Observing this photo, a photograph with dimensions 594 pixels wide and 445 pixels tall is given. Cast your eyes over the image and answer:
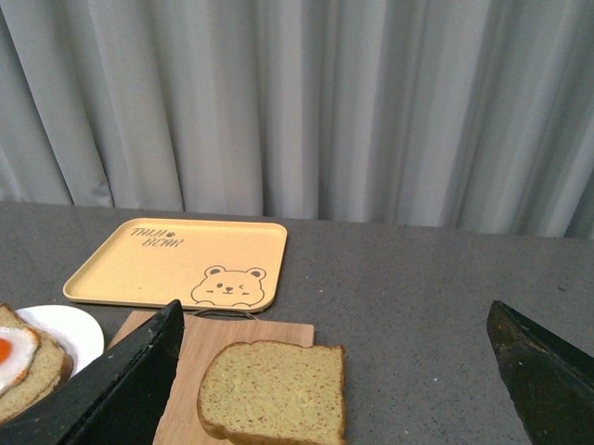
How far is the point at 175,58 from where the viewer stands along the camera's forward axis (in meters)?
0.604

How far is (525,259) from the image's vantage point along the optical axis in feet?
1.984

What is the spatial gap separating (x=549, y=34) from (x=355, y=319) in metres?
0.494

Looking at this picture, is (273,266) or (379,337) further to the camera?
(273,266)

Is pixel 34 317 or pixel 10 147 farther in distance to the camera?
pixel 10 147

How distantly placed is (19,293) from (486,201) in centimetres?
79.1

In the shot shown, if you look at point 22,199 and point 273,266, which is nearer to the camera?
point 273,266

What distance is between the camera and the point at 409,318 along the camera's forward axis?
48.7cm

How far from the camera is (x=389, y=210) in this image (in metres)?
0.736

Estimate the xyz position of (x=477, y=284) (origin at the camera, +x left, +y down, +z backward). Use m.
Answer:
(-0.269, 0.085, -0.549)

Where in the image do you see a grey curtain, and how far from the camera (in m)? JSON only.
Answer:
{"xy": [297, 103], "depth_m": 0.611}

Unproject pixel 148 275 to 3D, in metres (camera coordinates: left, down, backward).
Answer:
(0.228, 0.075, -0.565)

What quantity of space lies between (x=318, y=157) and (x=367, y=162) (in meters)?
0.088

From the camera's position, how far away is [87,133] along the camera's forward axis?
2.245 ft

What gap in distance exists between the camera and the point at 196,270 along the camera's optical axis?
57.4 cm

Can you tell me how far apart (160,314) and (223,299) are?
17.28 inches

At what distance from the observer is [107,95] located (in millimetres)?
632

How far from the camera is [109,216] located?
2.373 ft
